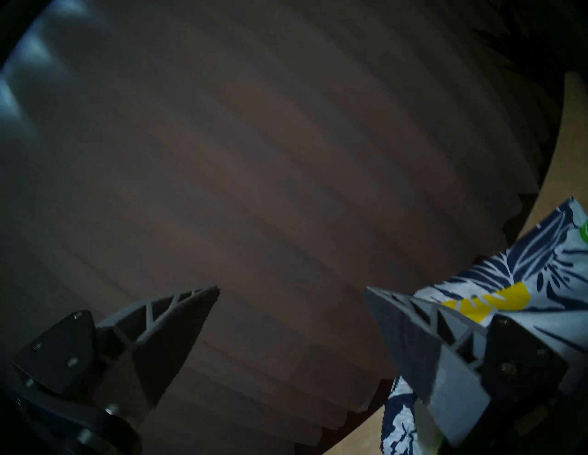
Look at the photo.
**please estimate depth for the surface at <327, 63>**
Approximately 631 mm

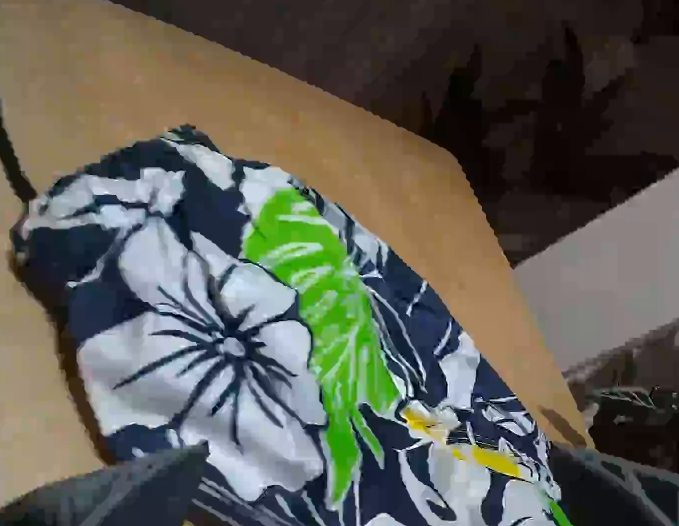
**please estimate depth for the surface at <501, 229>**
Approximately 1274 mm

